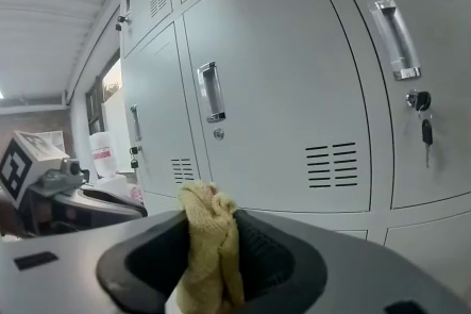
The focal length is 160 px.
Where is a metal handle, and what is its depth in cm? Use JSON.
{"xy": [208, 80], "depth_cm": 28.9}
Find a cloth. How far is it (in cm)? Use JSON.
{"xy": [211, 284], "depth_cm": 8.5}
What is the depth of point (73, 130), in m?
3.260
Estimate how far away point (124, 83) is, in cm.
48.3
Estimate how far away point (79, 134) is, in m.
3.140
